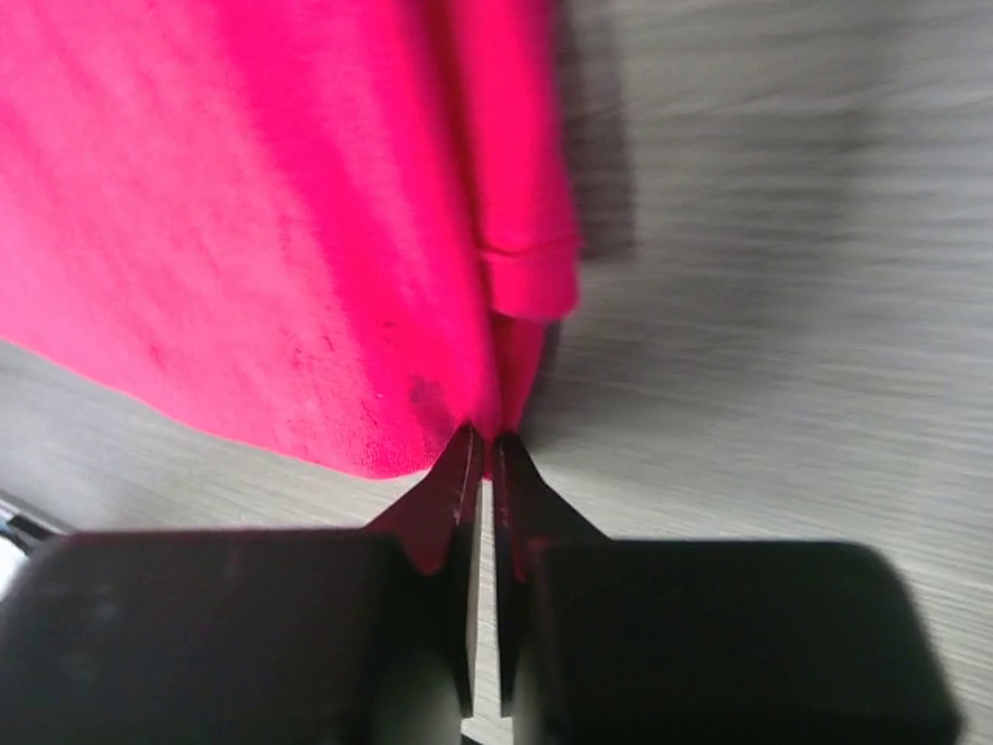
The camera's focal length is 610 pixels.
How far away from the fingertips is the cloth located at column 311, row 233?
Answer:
~6.4 cm
